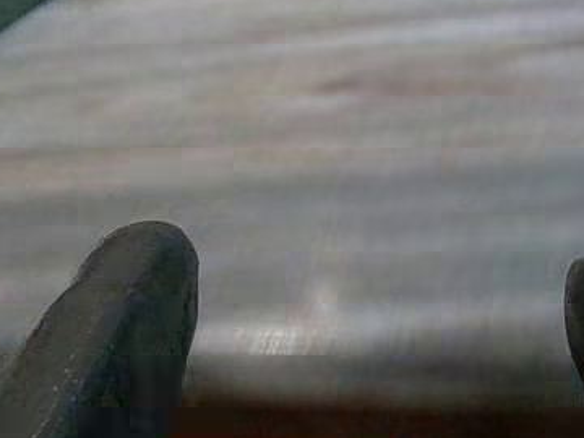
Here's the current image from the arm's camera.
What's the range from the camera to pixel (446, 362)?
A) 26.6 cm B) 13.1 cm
B
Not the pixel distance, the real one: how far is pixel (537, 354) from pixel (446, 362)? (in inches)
0.7 in
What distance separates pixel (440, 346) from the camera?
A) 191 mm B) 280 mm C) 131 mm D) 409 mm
C
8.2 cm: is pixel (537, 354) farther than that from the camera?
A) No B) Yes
B
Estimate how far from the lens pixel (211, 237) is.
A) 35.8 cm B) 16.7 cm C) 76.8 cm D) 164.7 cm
B
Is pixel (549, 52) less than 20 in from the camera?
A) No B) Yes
B
